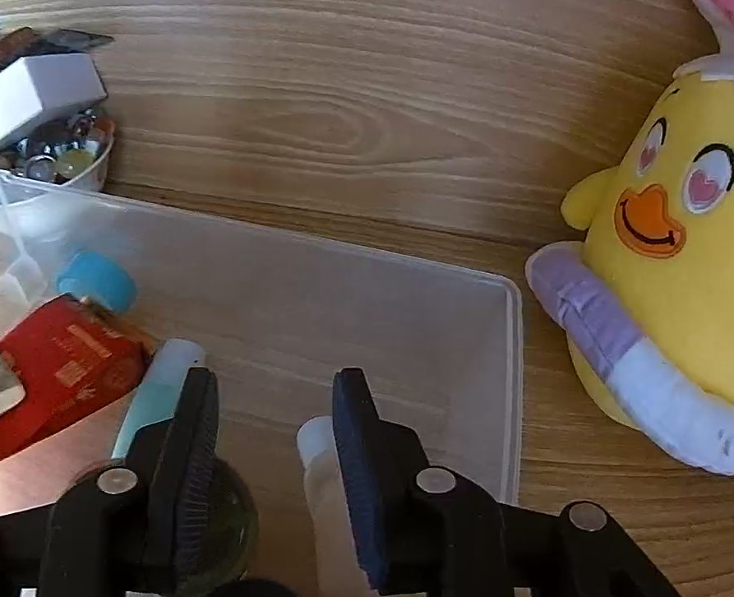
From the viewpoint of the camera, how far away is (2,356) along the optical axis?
173 mm

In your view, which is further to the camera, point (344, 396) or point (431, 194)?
point (431, 194)

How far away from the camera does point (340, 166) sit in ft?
1.007

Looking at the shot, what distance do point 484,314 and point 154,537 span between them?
0.159 m

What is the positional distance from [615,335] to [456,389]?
0.265 feet

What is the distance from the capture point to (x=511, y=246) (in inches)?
13.07

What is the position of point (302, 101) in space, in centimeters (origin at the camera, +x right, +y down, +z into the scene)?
(-3.5, -11.5, 27.9)

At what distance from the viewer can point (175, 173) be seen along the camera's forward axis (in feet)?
1.045

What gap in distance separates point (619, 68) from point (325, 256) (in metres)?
0.201

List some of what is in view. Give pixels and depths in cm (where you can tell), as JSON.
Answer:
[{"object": "pale tube", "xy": [328, 472]}, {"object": "yellow bunny-eared plush", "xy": [722, 242]}, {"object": "clear plastic bin", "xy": [509, 373]}, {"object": "red packet", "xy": [49, 373], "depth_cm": 17.6}]

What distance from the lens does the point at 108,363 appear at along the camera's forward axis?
191 mm

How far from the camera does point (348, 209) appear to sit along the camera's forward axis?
327 millimetres

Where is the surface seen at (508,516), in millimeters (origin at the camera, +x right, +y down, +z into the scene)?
(26, 37, 80)

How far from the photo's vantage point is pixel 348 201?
324mm

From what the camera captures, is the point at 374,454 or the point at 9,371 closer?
the point at 374,454

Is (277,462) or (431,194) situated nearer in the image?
(277,462)

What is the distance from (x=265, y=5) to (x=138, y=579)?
0.883 feet

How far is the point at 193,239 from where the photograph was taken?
0.202m
